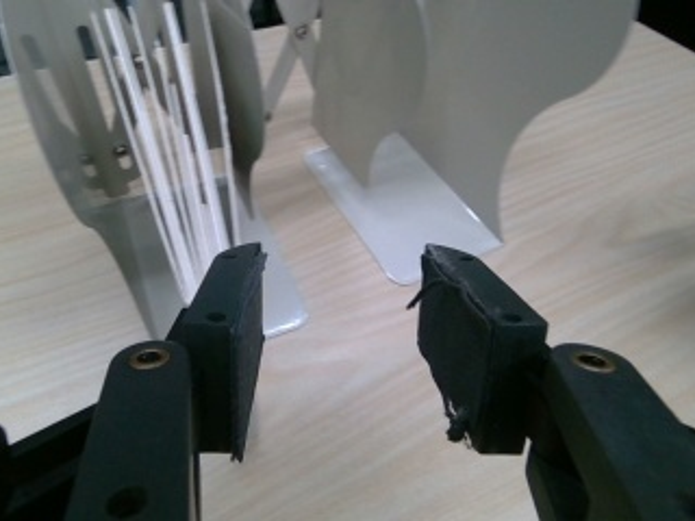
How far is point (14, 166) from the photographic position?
316mm

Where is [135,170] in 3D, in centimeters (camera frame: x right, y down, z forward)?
(-14.2, -6.0, 30.3)

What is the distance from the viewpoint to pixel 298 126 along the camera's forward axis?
0.382 metres

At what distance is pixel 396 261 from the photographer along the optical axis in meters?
0.306

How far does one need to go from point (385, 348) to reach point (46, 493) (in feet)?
0.721

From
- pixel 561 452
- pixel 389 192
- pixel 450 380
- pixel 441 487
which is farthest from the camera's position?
pixel 389 192

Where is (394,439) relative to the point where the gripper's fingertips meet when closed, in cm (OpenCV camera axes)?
(2.4, 8.1, 12.3)

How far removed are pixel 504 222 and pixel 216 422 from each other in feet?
0.983

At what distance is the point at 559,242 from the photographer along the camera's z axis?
0.335 metres

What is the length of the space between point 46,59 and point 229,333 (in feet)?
0.751

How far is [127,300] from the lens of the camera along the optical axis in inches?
10.36

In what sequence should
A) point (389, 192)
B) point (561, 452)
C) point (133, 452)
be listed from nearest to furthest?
point (133, 452)
point (561, 452)
point (389, 192)

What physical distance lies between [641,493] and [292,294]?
239 millimetres

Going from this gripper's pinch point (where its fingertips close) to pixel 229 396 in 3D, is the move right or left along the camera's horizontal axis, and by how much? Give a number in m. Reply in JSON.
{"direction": "left", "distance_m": 0.018}

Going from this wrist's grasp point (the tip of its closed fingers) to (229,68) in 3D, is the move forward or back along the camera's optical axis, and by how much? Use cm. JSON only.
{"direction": "forward", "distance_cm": 8.2}

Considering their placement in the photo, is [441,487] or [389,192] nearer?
[441,487]

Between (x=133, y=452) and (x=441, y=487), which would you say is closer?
(x=133, y=452)

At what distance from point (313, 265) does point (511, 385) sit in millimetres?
224

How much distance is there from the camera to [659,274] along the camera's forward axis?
0.327m

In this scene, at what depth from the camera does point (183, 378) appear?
6.4cm

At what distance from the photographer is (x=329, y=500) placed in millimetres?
215

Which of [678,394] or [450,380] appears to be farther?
[678,394]

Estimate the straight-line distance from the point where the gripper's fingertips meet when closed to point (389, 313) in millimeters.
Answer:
172

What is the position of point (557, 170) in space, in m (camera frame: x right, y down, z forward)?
(0.162, -0.070, 0.383)

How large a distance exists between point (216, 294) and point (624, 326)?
28.8cm

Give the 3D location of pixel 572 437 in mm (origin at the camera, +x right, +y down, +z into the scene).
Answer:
(29, 23, 63)

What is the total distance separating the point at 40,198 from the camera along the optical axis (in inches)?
11.85
